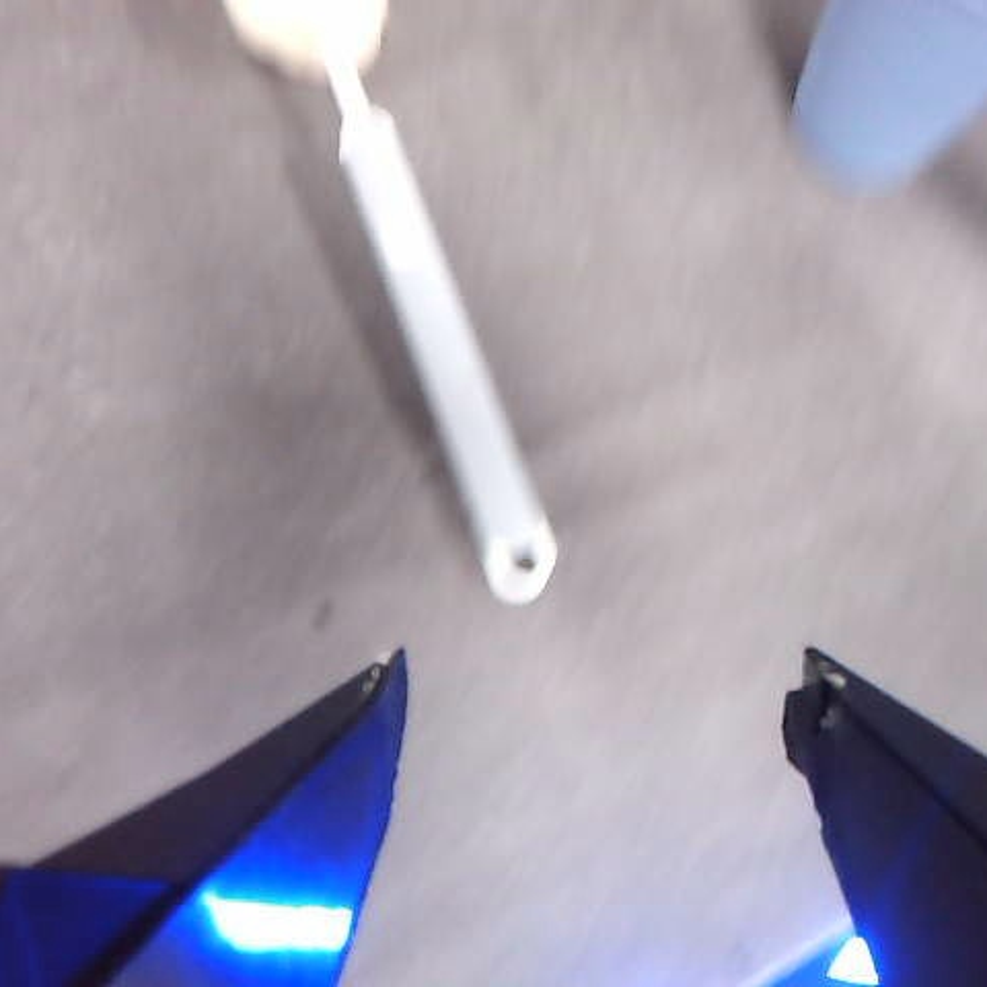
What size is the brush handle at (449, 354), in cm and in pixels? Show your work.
Real size ≈ 18.0 cm
Opposite edges: (362, 106), (534, 597)
Apparent size = √((534 - 362)² + (597 - 106)²) = 520 px
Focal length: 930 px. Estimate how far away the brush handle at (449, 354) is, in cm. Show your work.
Distance from the camera = focal length · real size / apparent size = 930 · 18.0 / 520 = 32.2 cm
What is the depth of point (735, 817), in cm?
9.0
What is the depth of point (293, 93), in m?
0.34
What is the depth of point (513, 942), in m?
0.26
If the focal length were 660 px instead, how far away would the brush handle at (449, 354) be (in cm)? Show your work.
Distance from the camera = focal length · real size / apparent size = 660 · 18.0 / 520 = 22.8 cm
